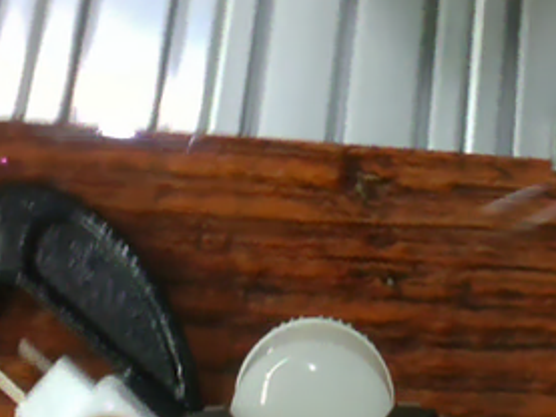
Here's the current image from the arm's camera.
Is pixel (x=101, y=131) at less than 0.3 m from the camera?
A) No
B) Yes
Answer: A
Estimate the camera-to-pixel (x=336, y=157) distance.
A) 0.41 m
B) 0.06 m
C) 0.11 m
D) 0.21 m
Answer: A
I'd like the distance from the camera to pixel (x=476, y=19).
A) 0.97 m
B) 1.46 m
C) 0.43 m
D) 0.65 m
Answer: C
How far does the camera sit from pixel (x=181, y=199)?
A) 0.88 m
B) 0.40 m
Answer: B
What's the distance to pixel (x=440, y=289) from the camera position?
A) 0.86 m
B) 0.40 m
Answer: B
